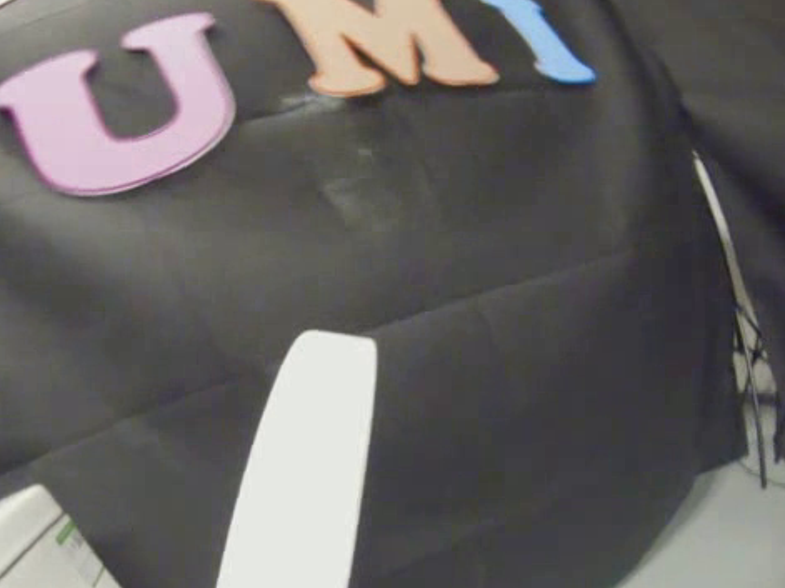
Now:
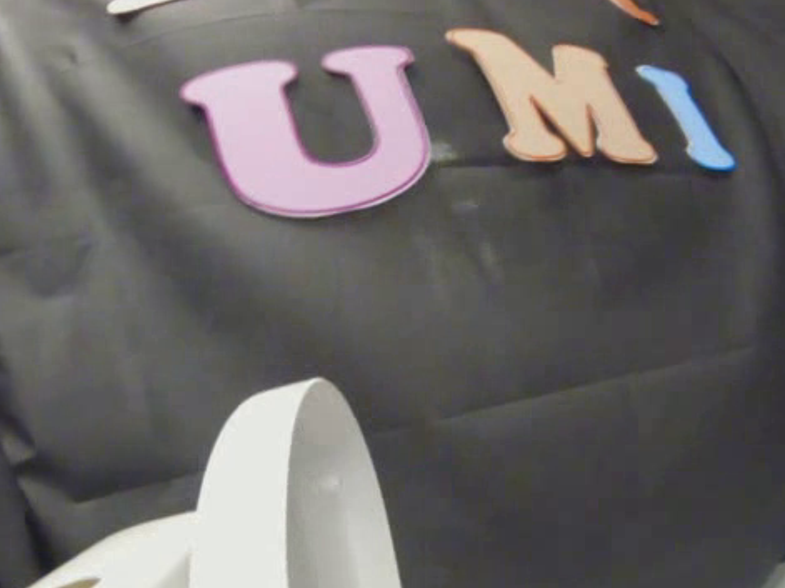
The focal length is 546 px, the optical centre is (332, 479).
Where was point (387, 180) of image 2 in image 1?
[192, 142]
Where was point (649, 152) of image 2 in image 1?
[488, 72]
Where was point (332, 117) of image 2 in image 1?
[134, 92]
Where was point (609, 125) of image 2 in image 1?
[439, 51]
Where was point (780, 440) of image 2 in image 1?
[676, 347]
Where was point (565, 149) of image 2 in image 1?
[384, 79]
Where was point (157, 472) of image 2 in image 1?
[10, 455]
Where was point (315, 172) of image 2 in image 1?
[121, 148]
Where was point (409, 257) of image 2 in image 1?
[219, 211]
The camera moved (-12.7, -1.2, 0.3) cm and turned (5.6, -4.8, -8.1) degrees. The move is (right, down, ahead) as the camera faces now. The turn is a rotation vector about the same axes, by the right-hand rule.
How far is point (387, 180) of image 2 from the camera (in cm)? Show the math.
In image 1: (192, 142)
Lens distortion: too large to triangulate
Estimated depth ≈ 57.5 cm
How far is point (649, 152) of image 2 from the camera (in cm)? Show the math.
In image 1: (488, 72)
Lens distortion: too large to triangulate
Estimated depth ≈ 60.7 cm
